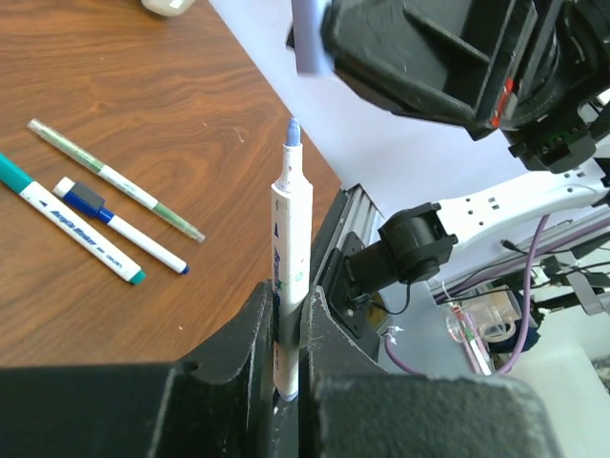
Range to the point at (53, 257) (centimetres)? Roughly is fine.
Roughly 23 centimetres.
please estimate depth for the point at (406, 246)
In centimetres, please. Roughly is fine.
46 centimetres or so.
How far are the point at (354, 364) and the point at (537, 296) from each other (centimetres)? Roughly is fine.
Looks like 148 centimetres.
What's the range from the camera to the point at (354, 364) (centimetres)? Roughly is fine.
I'd say 8 centimetres.
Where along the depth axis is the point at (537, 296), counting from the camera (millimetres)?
About 1307 millimetres.
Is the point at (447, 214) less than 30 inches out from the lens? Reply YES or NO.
YES
